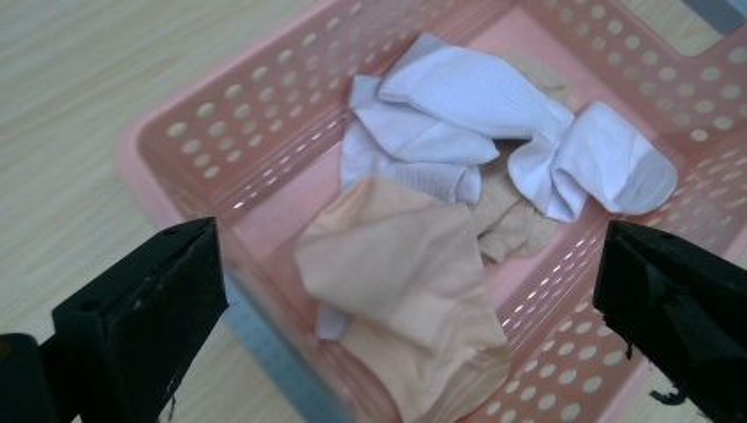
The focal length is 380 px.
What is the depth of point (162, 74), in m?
0.251
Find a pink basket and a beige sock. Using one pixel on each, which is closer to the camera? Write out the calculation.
Pink basket: at (229, 154), depth: about 21.1 cm
Beige sock: at (388, 252), depth: about 17.8 cm
Depths: 17.8 < 21.1
Closer: beige sock
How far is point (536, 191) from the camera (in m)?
0.226
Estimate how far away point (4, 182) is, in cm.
22.3
